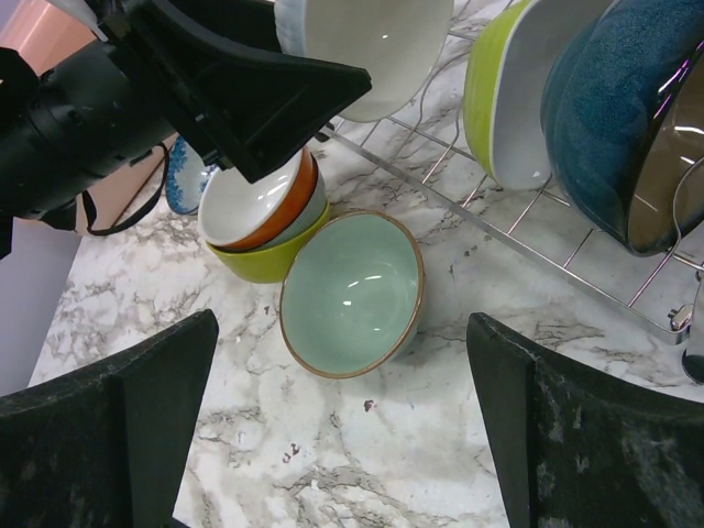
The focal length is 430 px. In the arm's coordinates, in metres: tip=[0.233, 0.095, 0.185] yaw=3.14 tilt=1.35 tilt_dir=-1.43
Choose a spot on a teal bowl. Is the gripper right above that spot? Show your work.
Teal bowl: at (355, 281)
Where the gripper would land: (499, 389)
Offset right in the picture ≈ -0.098 m
Offset up in the picture ≈ 0.094 m
Picture right, in the arm's axes = (cos(yaw), sin(yaw)) = (cos(3.14), sin(3.14)) = (-1.000, 0.002)
Picture up, in the arm's axes = (-sin(yaw), cos(yaw)) = (-0.002, -1.000)
Move = offset right × picture right + offset up × picture up = -0.098 × (-1.000, 0.002) + 0.094 × (-0.002, -1.000) = (0.098, -0.094) m
Target = tip + move = (0.233, 0.095) + (0.098, -0.094) = (0.331, 0.001) m
Distance to move = √(0.098² + (-0.094)²) = 0.136 m
Lined up (within 0.02 m)? 0.136 ≥ 0.02, so no
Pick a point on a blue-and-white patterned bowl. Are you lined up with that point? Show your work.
Blue-and-white patterned bowl: at (189, 176)
Where the gripper would land: (499, 389)
Offset right in the picture ≈ -0.292 m
Offset up in the picture ≈ 0.257 m
Picture right, in the arm's axes = (cos(yaw), sin(yaw)) = (cos(3.14), sin(3.14)) = (-1.000, 0.002)
Picture up, in the arm's axes = (-sin(yaw), cos(yaw)) = (-0.002, -1.000)
Move = offset right × picture right + offset up × picture up = -0.292 × (-1.000, 0.002) + 0.257 × (-0.002, -1.000) = (0.291, -0.258) m
Target = tip + move = (0.233, 0.095) + (0.291, -0.258) = (0.524, -0.163) m
Distance to move = √(0.291² + (-0.258)²) = 0.389 m
Lined up (within 0.02 m)? 0.389 ≥ 0.02, so no
